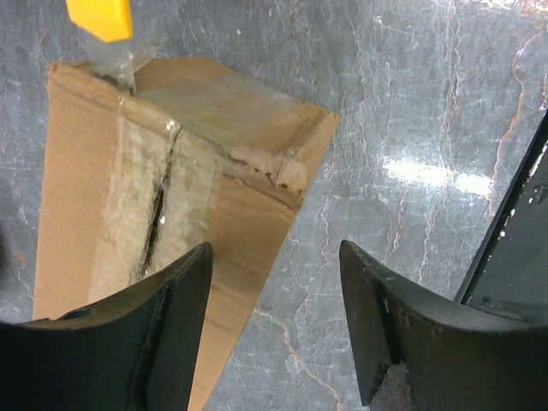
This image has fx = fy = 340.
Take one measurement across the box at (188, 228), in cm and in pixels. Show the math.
Real size ≈ 11.7 cm
Edges: (45, 164), (271, 265)
Size in the image = √((271 - 45)² + (265 - 164)²) = 248 px
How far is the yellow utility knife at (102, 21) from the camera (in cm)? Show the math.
Real size ≈ 2.2 cm
Edges: (72, 21), (131, 21)
Size in the image = 131 - 72 = 59 px
Distance = focal length · real size / size in the image = 340 · 2.2 / 59 = 12.7 cm
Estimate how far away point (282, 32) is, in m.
0.235
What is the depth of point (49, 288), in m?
0.179
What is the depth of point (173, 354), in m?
0.097
